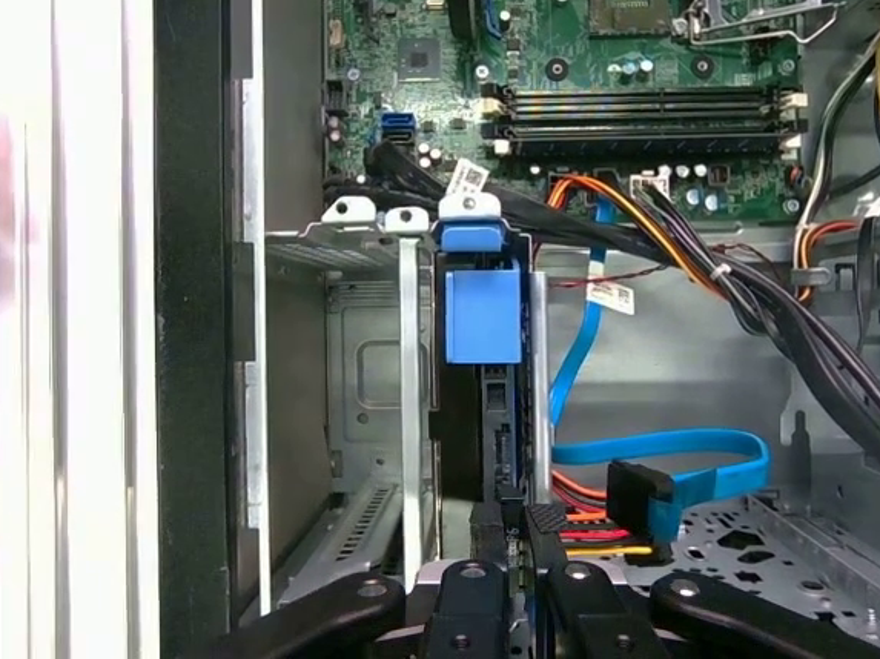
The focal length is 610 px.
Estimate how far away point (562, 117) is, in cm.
30.6
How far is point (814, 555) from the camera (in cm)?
24.6
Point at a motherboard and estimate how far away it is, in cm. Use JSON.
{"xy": [529, 51], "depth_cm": 31.6}
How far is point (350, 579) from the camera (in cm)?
11.0
